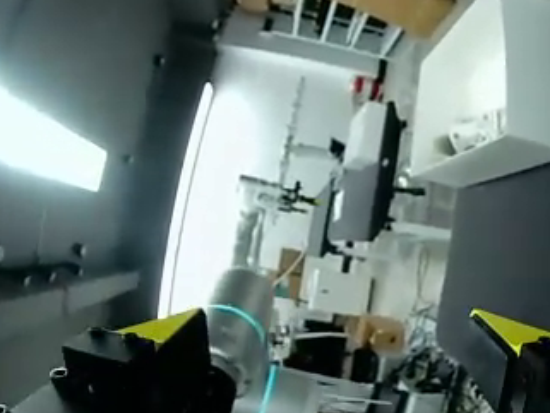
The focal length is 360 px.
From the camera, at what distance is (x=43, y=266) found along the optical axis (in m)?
2.971

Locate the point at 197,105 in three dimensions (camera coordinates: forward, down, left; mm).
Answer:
(4893, -1391, 1114)

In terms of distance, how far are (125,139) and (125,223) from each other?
1165 mm

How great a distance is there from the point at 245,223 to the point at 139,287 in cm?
364.5

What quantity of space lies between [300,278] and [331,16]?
131.42 inches

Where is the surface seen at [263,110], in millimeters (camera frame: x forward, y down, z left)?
(4900, -1316, 188)

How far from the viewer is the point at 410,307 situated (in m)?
2.680

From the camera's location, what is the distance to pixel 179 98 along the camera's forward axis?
488.2 centimetres

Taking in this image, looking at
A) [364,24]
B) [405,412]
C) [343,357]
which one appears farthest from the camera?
[364,24]

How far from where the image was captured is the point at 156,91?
4.825 metres

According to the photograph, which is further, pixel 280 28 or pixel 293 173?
pixel 280 28

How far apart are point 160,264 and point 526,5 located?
4930mm

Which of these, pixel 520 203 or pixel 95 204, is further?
pixel 95 204

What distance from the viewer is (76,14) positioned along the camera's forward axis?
2.598 metres

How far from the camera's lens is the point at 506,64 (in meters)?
0.416

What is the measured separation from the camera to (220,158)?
192.03 inches

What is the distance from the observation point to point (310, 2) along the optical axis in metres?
4.248

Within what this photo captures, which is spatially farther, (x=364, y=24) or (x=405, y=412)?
(x=364, y=24)

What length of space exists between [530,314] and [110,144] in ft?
14.234

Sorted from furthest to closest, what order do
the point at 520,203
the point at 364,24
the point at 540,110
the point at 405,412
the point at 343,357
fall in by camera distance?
the point at 364,24, the point at 343,357, the point at 405,412, the point at 520,203, the point at 540,110

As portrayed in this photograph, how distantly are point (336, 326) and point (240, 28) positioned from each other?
4.397m

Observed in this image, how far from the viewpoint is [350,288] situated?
3801 millimetres

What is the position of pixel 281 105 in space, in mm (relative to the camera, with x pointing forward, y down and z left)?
(4883, -1389, -71)
